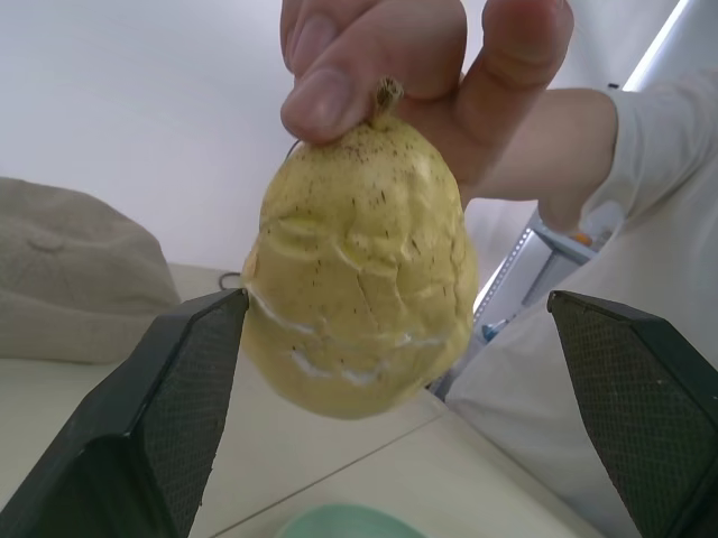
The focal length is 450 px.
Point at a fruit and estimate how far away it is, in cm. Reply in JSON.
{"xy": [360, 275], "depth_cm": 8.9}
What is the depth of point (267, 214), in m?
0.094
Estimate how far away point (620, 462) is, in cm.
7.8
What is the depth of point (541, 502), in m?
0.590
